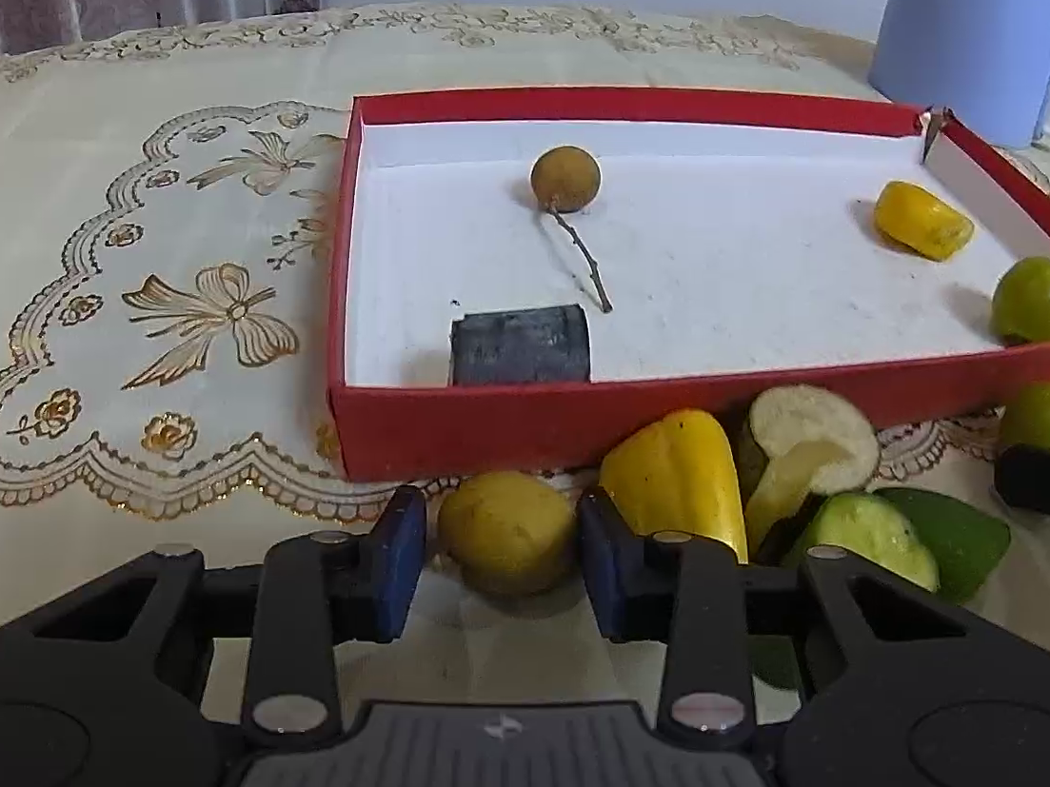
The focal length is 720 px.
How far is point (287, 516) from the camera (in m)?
0.17
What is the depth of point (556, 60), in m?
0.45
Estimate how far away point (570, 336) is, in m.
0.17
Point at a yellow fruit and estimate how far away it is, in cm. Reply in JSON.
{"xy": [506, 531], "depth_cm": 13.6}
